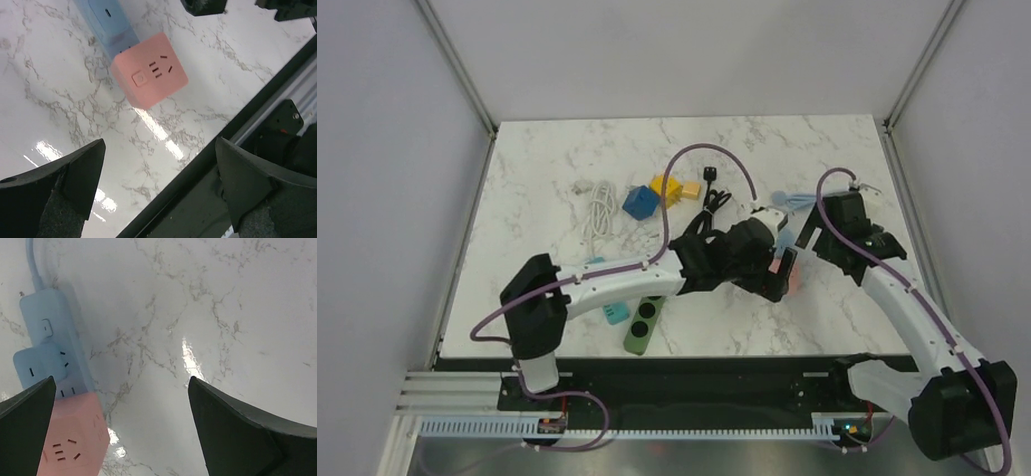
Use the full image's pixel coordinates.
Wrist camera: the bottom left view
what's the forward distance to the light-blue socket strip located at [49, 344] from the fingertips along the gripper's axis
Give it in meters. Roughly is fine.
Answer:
Estimated 0.08 meters.
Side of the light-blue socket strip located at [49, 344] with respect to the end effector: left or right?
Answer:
That's left.
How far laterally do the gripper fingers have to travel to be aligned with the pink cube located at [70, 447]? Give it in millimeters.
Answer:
Something like 43 millimeters to the left.
